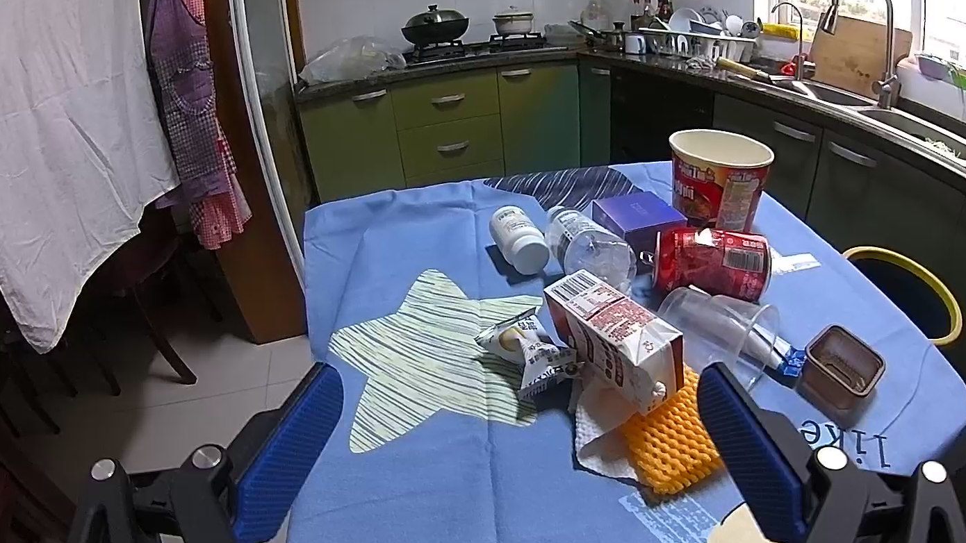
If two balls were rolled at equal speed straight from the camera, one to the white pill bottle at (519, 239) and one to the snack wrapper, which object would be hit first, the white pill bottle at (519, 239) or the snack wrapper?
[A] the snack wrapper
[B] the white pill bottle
A
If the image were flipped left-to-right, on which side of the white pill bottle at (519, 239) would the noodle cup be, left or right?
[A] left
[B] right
A
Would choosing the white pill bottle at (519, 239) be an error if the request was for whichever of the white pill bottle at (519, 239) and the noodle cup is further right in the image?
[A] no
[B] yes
B
